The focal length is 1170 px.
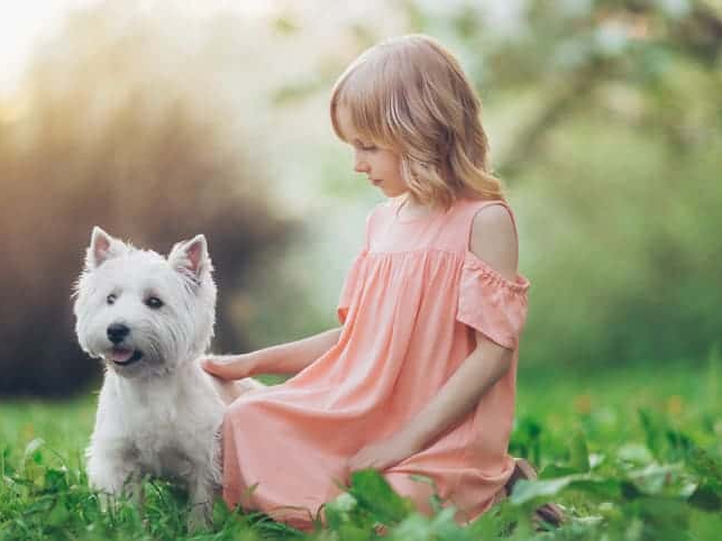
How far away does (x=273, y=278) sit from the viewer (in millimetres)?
10159

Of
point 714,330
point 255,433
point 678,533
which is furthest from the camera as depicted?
point 714,330

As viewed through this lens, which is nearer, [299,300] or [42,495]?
[42,495]

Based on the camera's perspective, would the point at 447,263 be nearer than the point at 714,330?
Yes

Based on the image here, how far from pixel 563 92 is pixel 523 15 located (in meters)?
1.49

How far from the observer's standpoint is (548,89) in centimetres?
1013

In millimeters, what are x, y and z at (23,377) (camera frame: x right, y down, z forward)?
(-2657, 843, 9243)

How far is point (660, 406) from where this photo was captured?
20.9 feet

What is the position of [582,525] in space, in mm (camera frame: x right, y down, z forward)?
(531, 613, 2819)

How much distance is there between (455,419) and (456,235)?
1.55ft

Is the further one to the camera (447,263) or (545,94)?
(545,94)

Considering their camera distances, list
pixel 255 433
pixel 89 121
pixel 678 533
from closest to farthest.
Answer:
pixel 678 533 < pixel 255 433 < pixel 89 121

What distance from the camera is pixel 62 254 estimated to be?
903cm

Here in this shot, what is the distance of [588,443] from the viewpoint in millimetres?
4474

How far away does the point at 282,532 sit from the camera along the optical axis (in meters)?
2.92

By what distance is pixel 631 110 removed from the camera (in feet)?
36.1

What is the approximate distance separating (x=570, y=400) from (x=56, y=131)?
14.9 ft

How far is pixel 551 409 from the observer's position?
6.32 metres

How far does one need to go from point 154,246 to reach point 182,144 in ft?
2.79

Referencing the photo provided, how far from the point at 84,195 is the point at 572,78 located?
403 cm

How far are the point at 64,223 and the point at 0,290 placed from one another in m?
0.70

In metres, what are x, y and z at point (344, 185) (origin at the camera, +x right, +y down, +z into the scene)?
(-0.14, -0.72, 9.97)

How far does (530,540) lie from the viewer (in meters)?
2.57
